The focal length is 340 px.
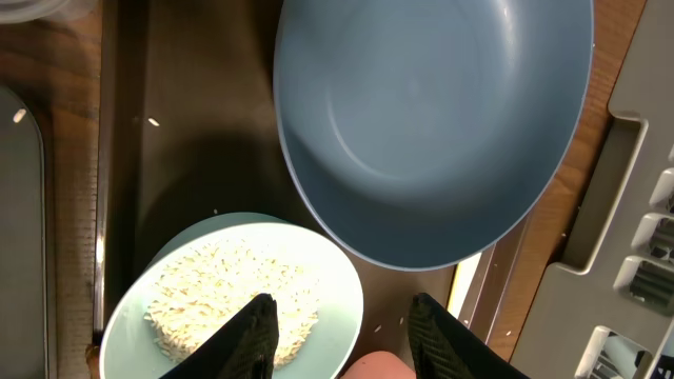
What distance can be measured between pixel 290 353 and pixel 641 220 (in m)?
0.306

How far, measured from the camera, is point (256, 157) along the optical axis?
0.186m

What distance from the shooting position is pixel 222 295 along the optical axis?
189mm

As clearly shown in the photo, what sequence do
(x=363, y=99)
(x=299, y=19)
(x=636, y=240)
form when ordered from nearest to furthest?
1. (x=299, y=19)
2. (x=363, y=99)
3. (x=636, y=240)

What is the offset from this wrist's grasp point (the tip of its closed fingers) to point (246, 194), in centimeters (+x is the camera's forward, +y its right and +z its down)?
(9.4, -5.0, -3.1)

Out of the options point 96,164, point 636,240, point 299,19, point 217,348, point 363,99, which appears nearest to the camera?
point 217,348

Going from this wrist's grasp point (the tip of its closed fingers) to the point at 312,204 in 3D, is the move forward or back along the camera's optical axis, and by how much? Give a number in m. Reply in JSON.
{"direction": "forward", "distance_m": 0.058}

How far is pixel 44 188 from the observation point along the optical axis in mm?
148

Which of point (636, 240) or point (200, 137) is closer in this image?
point (200, 137)

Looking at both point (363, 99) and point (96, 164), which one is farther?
point (363, 99)

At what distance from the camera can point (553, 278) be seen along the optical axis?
0.339 metres

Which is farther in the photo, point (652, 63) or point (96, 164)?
point (652, 63)

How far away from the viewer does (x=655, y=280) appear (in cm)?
28.0

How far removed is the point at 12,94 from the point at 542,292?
0.423 metres

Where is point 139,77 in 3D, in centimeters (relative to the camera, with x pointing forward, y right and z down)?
(15.2, -9.0, -5.1)

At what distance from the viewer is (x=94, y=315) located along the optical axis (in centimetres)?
17.1

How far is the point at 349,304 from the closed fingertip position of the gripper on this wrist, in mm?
102

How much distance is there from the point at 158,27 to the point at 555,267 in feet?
1.249

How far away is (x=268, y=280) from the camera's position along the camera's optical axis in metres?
0.198

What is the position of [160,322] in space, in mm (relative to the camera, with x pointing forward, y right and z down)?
(178, -94, 70)

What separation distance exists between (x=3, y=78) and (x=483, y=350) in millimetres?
188

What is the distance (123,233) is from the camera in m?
0.167

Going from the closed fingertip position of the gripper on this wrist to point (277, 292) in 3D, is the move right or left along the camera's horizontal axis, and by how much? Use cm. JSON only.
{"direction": "left", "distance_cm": 3.6}

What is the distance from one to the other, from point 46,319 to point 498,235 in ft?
0.819

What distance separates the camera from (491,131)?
0.247 m

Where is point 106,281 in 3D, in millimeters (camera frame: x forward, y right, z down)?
(169, -116, 46)

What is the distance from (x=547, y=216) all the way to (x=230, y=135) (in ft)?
0.985
